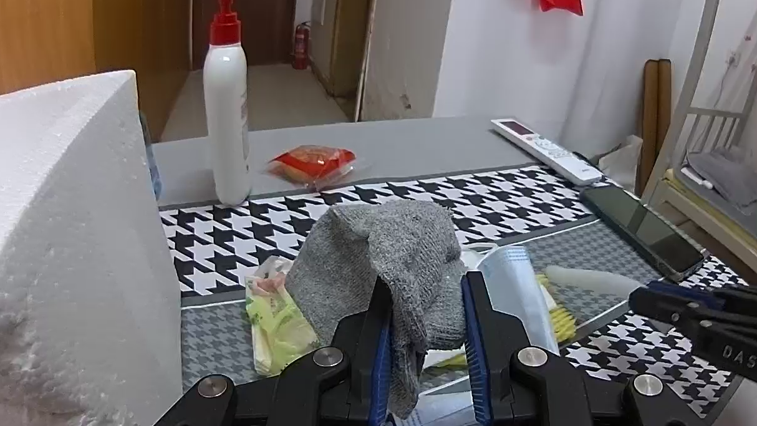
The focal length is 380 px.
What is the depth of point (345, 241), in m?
0.11
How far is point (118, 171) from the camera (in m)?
0.13
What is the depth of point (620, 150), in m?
1.92
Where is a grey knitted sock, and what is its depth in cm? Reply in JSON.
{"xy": [387, 267], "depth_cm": 9.3}
